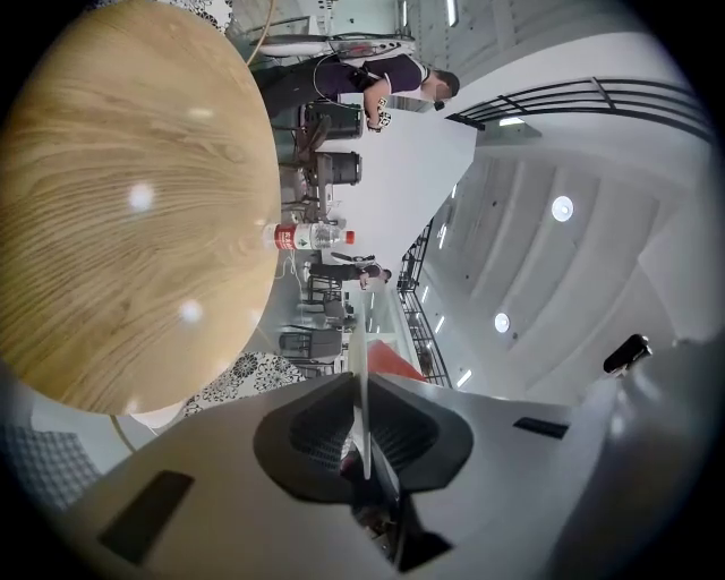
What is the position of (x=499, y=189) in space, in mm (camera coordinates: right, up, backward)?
(4062, 2913, -3759)

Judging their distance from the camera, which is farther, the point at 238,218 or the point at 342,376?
the point at 238,218

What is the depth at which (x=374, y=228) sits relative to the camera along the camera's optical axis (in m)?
3.56

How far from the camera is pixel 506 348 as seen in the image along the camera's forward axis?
357.0 cm

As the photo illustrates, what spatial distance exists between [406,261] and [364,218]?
2.85m

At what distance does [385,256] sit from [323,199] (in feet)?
8.89

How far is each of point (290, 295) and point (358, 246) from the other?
1963mm

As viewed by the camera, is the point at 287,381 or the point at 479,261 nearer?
the point at 287,381

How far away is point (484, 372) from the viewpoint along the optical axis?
3937mm

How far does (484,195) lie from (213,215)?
6.47 meters

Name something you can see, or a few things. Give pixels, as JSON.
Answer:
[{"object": "watermelon", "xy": [392, 361]}, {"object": "plate", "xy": [359, 373]}]

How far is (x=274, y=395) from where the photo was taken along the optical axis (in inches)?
2.82

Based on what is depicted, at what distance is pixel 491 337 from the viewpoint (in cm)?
410.4

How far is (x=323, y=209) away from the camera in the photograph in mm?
1600

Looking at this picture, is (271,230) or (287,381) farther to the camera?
(287,381)

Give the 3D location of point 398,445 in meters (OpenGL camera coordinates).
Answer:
(0.020, -0.083, -0.070)

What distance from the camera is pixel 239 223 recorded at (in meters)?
0.28

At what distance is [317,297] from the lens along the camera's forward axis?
355.5 cm
